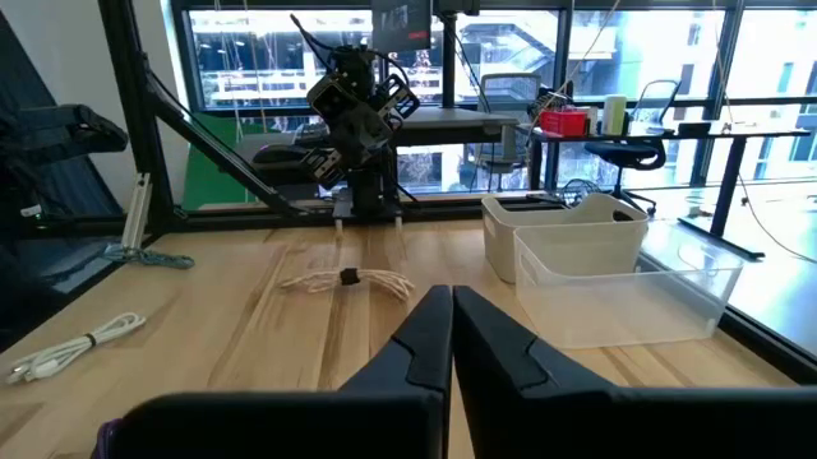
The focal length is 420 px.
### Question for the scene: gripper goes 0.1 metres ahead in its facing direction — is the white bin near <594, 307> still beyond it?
Yes.

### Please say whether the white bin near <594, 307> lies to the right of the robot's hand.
Yes.

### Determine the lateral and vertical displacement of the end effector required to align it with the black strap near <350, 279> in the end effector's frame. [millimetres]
It's 94 millimetres to the left and 185 millimetres down in the gripper's frame.

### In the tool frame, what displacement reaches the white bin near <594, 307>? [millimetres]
In the end effector's own frame, reaching the white bin near <594, 307> takes a move of 154 millimetres to the right, 147 millimetres down and 239 millimetres forward.

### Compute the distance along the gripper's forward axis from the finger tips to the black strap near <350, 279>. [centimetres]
The black strap near <350, 279> is 36.8 centimetres ahead.

